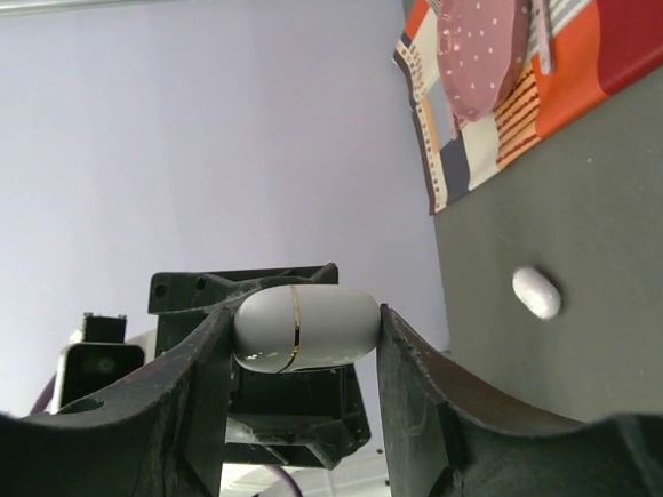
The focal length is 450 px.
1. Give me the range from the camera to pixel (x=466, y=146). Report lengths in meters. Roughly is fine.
It's 0.63 meters away.
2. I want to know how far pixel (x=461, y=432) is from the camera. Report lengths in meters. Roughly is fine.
0.06 meters from the camera.
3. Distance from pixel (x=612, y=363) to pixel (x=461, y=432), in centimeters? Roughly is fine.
approx 42 centimeters
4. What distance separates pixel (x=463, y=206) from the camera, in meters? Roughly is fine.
That's 0.67 meters.
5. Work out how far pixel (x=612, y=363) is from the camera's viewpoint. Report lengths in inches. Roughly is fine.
Close to 16 inches.
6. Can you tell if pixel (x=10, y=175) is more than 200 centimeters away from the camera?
no
